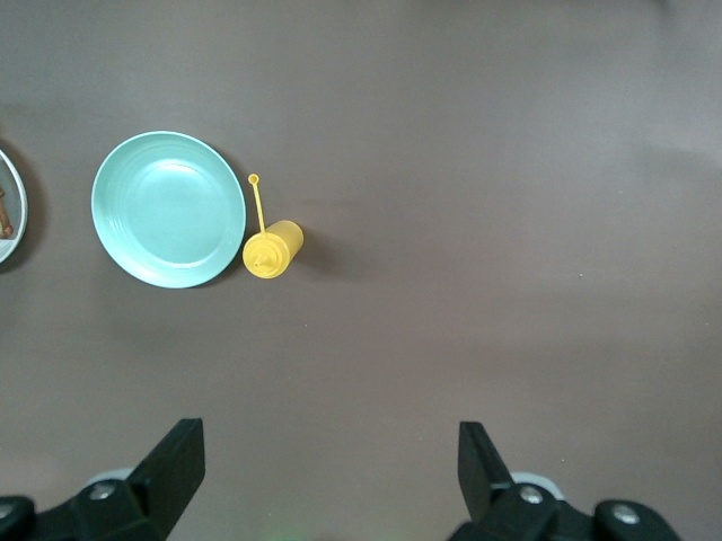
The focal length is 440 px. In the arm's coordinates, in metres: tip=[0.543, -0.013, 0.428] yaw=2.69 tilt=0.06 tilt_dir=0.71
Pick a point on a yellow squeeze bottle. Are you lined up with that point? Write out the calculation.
Yellow squeeze bottle: pixel (269, 250)
Going straight down, the gripper lands at: (360, 262)
Offset right in the image ≈ -0.086 m
Offset up in the image ≈ 0.035 m
Image right, in the arm's axes = (cos(yaw), sin(yaw)) = (cos(2.69), sin(2.69)) = (-0.900, 0.436)
Image up, in the arm's axes = (-sin(yaw), cos(yaw)) = (-0.436, -0.900)
Move = offset right * image right + offset up * image up = -0.086 * (-0.900, 0.436) + 0.035 * (-0.436, -0.900) = (0.062, -0.069) m
New position = tip + move = (0.543, -0.013) + (0.062, -0.069) = (0.605, -0.082) m
Length of the move = sqrt(0.062^2 + (-0.069)^2) = 0.093 m
Lined up (within 0.02 m)? 0.093 >= 0.02, so no
